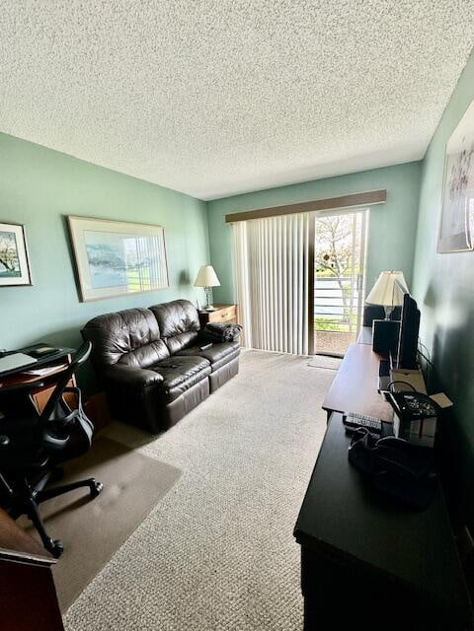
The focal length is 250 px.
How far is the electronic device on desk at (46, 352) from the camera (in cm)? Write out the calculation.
Edge pixels: (29, 355), (59, 348)
Real size ≈ 24.0 cm
Size in pixels = sqrt((59 - 29)^2 + (355 - 348)^2) = 31 px
Distance = focal length * real size / size in pixels = 250 * 24.0 / 31 = 193.5 cm
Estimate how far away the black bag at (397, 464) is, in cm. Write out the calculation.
Edge pixels: (347, 454), (435, 487)
Real size ≈ 32.9 cm
Size in pixels = sqrt((435 - 347)^2 + (487 - 454)^2) = 94 px
Distance = focal length * real size / size in pixels = 250 * 32.9 / 94 = 87.5 cm
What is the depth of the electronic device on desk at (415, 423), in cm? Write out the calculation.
Edge pixels: (411, 390), (412, 443)
Real size ≈ 20.7 cm
Size in pixels = sqrt((412 - 411)^2 + (443 - 390)^2) = 53 px
Distance = focal length * real size / size in pixels = 250 * 20.7 / 53 = 97.6 cm
